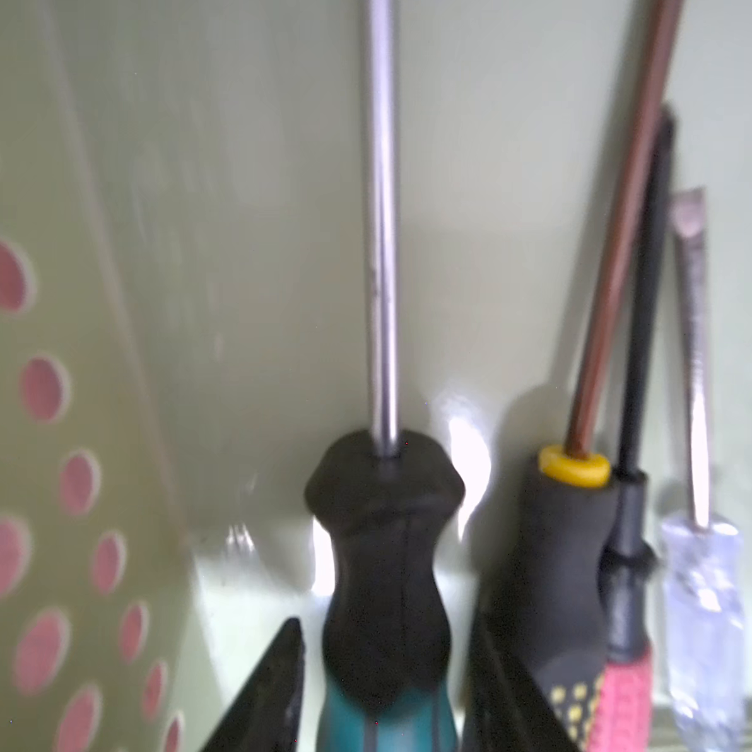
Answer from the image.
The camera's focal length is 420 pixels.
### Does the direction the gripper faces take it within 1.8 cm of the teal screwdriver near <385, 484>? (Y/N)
N

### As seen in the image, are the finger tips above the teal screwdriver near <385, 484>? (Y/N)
N

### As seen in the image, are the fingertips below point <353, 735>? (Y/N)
N

